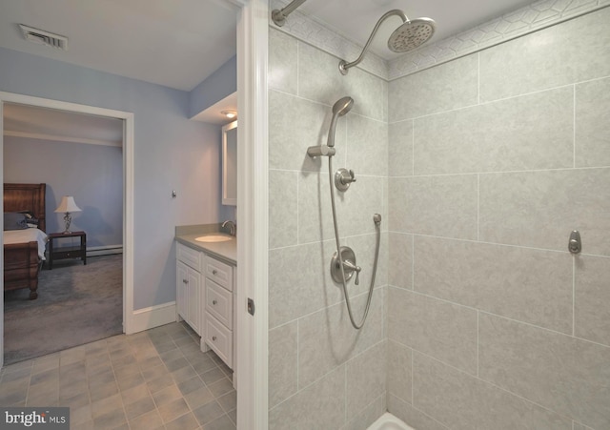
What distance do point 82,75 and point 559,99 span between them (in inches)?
126

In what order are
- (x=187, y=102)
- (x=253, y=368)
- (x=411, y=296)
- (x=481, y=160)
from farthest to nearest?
1. (x=187, y=102)
2. (x=411, y=296)
3. (x=481, y=160)
4. (x=253, y=368)

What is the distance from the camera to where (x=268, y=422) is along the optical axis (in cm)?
109

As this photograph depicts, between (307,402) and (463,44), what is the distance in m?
1.85

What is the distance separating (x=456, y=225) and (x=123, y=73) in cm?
291

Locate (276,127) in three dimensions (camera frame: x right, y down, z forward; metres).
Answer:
(-0.12, -0.36, 1.10)

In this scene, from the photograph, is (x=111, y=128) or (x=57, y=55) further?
(x=111, y=128)

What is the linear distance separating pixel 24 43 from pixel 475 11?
2.88m

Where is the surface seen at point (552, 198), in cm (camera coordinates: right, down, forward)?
(100, -7, 108)

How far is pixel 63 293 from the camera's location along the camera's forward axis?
3.53 meters

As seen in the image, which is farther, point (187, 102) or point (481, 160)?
point (187, 102)

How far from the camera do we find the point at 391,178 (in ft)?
5.29

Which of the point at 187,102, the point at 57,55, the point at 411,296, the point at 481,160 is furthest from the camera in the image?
the point at 187,102

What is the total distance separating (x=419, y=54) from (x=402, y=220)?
2.99ft

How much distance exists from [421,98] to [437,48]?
0.25 m

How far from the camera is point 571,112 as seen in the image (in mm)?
1032

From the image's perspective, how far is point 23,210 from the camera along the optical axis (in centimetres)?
479

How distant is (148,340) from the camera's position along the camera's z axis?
2.44 meters

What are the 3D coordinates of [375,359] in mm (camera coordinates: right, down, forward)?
(410, 848, 1569)

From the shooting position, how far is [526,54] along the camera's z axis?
3.71 ft

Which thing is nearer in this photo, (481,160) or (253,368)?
(253,368)

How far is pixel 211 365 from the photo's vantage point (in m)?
2.10

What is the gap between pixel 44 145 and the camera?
5.09 meters
